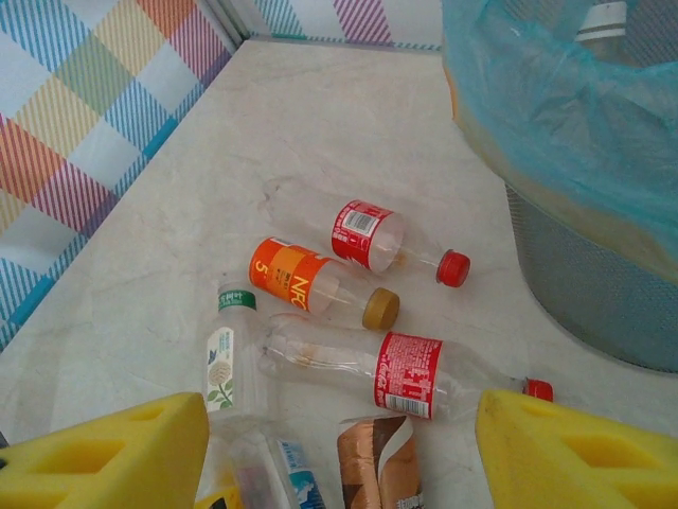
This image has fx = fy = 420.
Tell me which of the orange-labelled bottle near [307, 281] and point [127, 240] is more distant from the lens.
a: point [127, 240]
b: the orange-labelled bottle near [307, 281]
a
Between the orange-labelled bottle near [307, 281] and the small white bottle near [222, 361], what's the distance?
a: 33.7 cm
b: 10.7 cm
c: 19.0 cm
b
Who is nearer to the camera, the small white bottle near [222, 361] or point [242, 259]?
a: the small white bottle near [222, 361]
b: point [242, 259]
a
If I drew a straight line from point [242, 259] to point [670, 372], how long would it be?
a: 111.9 cm
b: 68.8 cm
c: 182.1 cm
d: 42.3 cm
d
What depth does the camera see point [355, 456] at?
a: 30.3 cm
b: 59.6 cm
a
How far away from the viewer does point [670, 372] sit?
a: 29.1 cm
b: 55.0 cm
a
